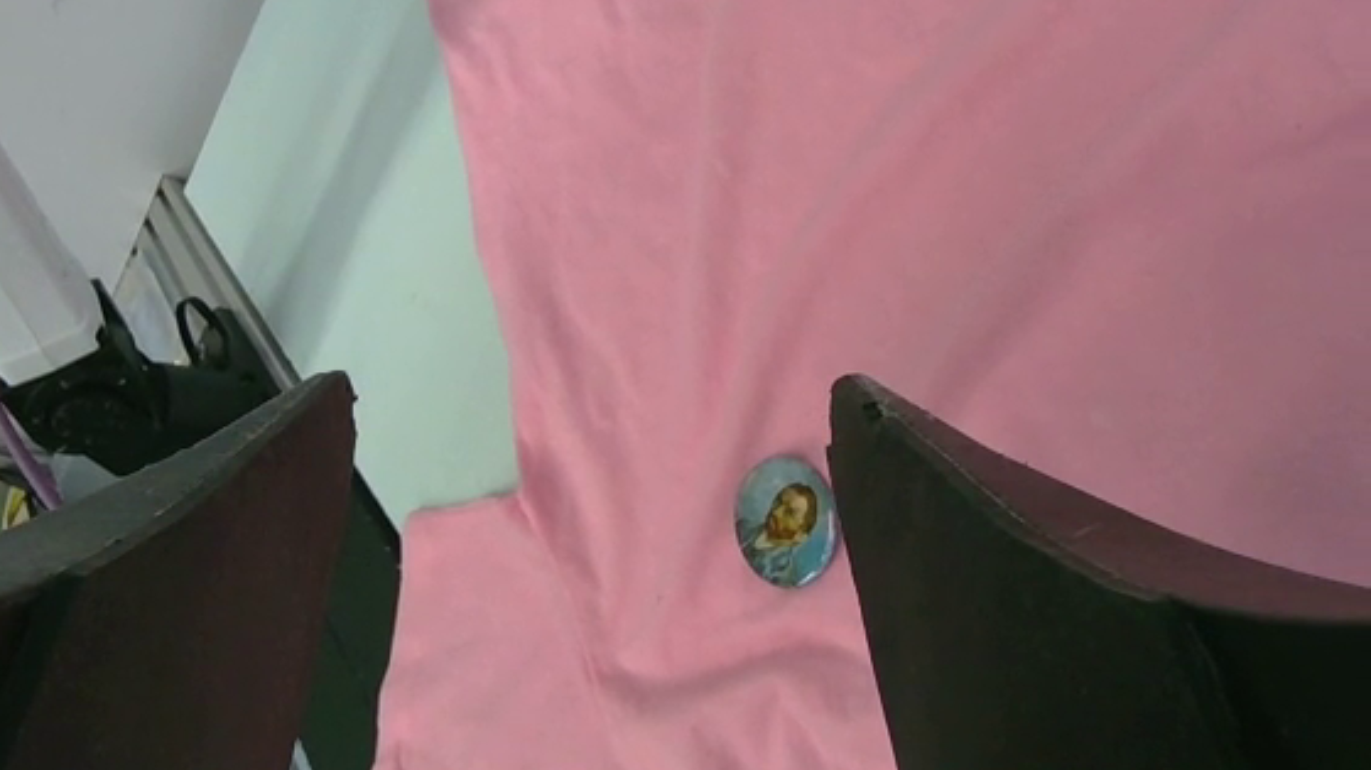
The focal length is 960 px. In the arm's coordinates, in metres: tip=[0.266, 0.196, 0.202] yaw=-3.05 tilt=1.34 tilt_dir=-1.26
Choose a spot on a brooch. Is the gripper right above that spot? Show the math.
Brooch: at (786, 521)
Spot straight below the gripper: (1028, 500)
Error right in the image ≈ -0.080 m
Error up in the image ≈ 0.001 m
Image right, in the arm's axes = (cos(yaw), sin(yaw)) = (cos(-3.05), sin(-3.05)) = (-0.996, -0.091)
Image up, in the arm's axes = (-sin(yaw), cos(yaw)) = (0.091, -0.996)
Move = error right · image right + error up · image up = -0.080 · (-0.996, -0.091) + 0.001 · (0.091, -0.996) = (0.080, 0.006) m
Goal = tip + move = (0.266, 0.196) + (0.080, 0.006) = (0.346, 0.202) m
Length of the move = √(0.080² + 0.006²) = 0.080 m
Lined up (within 0.02 m)? 0.080 ≥ 0.02, so no
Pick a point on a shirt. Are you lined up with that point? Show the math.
Shirt: at (857, 101)
Spot straight below the gripper: (1028, 500)
Error right in the image ≈ -0.036 m
Error up in the image ≈ 0.144 m
Image right, in the arm's axes = (cos(yaw), sin(yaw)) = (cos(-3.05), sin(-3.05)) = (-0.996, -0.091)
Image up, in the arm's axes = (-sin(yaw), cos(yaw)) = (0.091, -0.996)
Move = error right · image right + error up · image up = -0.036 · (-0.996, -0.091) + 0.144 · (0.091, -0.996) = (0.049, -0.140) m
Goal = tip + move = (0.266, 0.196) + (0.049, -0.140) = (0.315, 0.056) m
Length of the move = √(0.049² + (-0.140)²) = 0.148 m
Lined up (within 0.02 m)? 0.148 ≥ 0.02, so no
